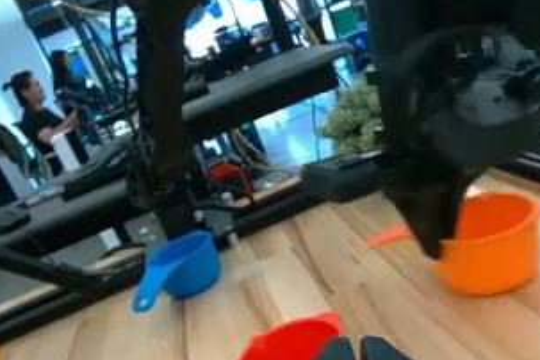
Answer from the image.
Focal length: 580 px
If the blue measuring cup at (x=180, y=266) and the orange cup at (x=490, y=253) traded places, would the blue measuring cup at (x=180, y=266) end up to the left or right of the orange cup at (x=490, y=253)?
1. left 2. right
2
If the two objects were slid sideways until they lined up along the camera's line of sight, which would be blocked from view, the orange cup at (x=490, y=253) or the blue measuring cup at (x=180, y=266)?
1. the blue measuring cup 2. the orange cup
1
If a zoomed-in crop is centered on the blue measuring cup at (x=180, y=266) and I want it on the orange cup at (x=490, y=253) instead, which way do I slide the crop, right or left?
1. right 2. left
1
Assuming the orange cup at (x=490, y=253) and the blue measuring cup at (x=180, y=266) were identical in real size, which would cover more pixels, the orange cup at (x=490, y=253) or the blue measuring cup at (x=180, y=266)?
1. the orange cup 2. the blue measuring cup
1
